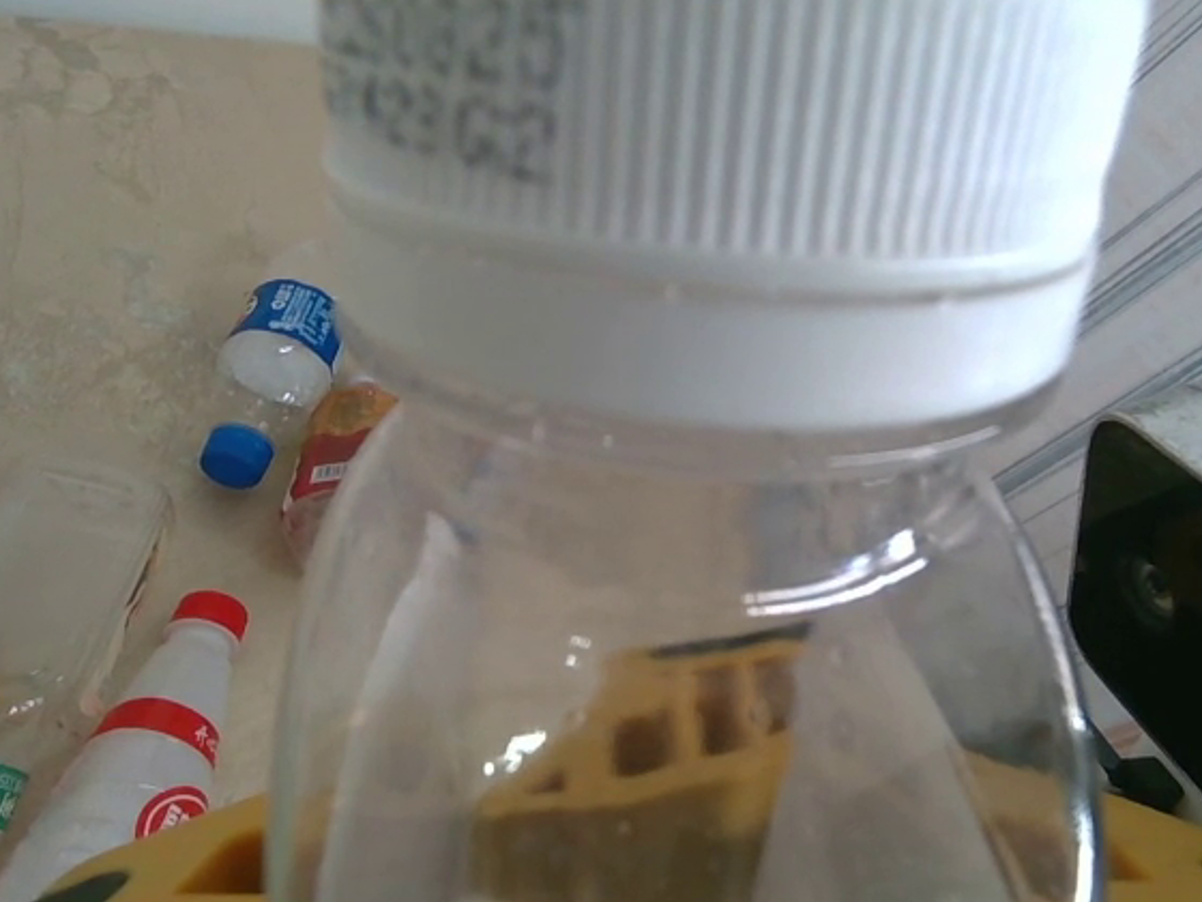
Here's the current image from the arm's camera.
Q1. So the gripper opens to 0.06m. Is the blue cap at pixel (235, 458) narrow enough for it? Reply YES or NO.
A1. YES

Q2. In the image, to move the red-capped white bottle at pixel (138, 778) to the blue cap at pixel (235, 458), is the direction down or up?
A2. Up

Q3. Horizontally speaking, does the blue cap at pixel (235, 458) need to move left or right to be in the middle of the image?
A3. Right

